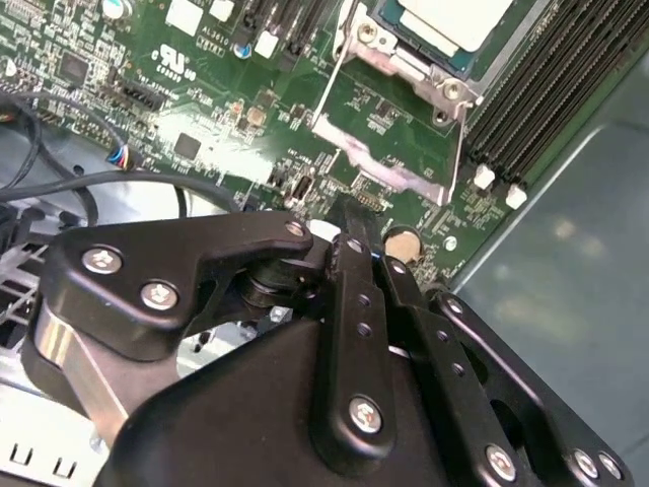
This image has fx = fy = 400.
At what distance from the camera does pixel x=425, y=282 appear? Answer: 23.8 centimeters.
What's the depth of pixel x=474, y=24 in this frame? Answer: 16.9 centimeters.
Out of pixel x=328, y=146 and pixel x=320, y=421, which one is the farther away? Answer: Pixel x=328, y=146.
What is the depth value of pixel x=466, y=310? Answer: 12.0 centimeters.
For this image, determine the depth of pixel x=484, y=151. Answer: 19.8 centimeters.
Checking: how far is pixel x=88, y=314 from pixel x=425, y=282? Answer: 20.0 centimeters.
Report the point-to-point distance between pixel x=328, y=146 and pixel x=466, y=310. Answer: 11.3 centimeters.
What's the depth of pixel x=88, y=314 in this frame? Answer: 6.5 centimeters.
